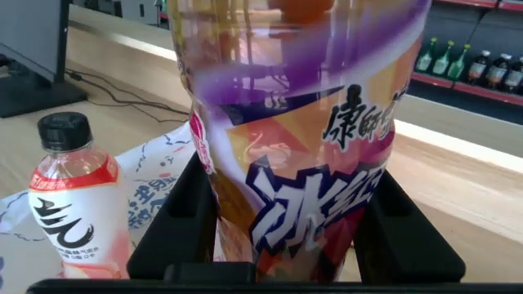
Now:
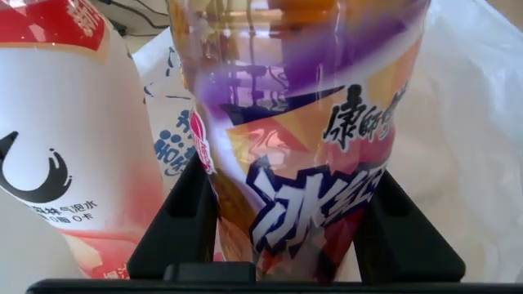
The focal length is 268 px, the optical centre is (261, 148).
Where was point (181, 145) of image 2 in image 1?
[135, 209]
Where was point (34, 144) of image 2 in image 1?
[86, 224]
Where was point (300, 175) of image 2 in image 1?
on the gripper
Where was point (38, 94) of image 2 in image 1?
[94, 205]
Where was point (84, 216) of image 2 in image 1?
[91, 256]
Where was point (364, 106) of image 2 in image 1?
on the gripper
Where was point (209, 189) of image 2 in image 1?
on the gripper
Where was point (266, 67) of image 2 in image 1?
moved
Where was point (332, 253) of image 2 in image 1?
on the gripper
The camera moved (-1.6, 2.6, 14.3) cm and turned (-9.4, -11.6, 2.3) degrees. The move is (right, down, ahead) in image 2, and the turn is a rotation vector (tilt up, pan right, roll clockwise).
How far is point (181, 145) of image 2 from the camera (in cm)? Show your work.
Match in image 1: (135, 209)
Lens distortion: small
With the camera's turn undone = (135, 209) rotated by (9.4, 11.6, -2.3) degrees = (200, 165)
Parallax in y = 165 − 145 = 20 px
Pixels from centre = 165 − 148 = 17 px
Depth = (focal length × move down − pixels from centre × move ahead) ÷ parallax = (268 × 2.6 − 17 × 14.3) ÷ 20 = (696.8 − 243.1) ÷ 20 = 453.7 ÷ 20 = 22.7 cm
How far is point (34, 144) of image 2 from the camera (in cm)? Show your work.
Match in image 1: (86, 224)
Lens distortion: small
With the camera's turn undone = (86, 224) rotated by (9.4, 11.6, -2.3) degrees = (161, 178)
Parallax in x = 161 − 34 = 127 px
Pixels from centre = 161 − 261 = -100 px
Depth = (focal length × move right − pixels from centre × move ahead) ÷ parallax = (268 × (-1.6) − (-100) × 14.3) ÷ 127 = (-428.8 − (-1430)) ÷ 127 = 1001.2 ÷ 127 = 7.9 cm
